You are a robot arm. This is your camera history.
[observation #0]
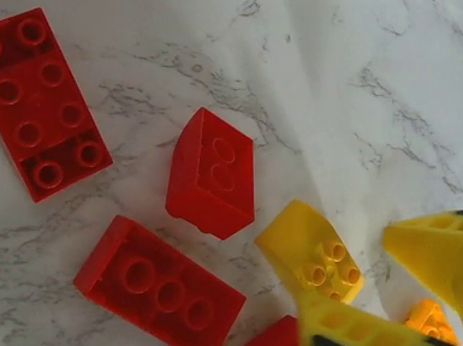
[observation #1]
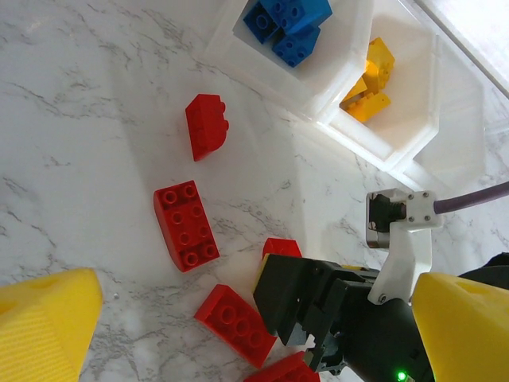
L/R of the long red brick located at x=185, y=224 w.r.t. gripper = left
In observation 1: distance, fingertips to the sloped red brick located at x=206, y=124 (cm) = 17.4
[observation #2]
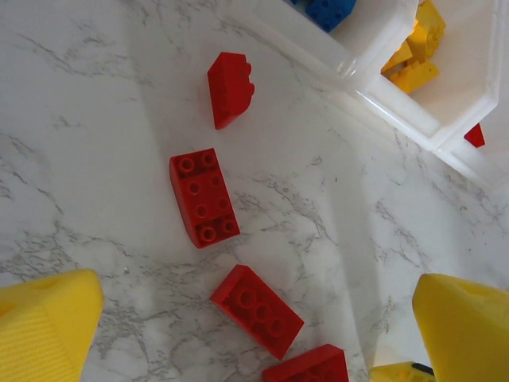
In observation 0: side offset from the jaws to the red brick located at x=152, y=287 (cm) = 2.6 left
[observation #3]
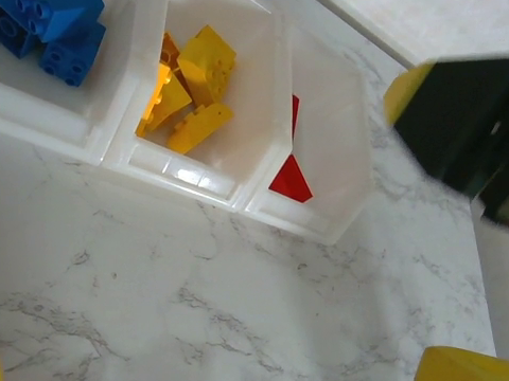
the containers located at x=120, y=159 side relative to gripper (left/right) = left
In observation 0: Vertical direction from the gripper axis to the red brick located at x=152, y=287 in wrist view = down
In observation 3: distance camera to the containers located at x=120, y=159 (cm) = 28.7
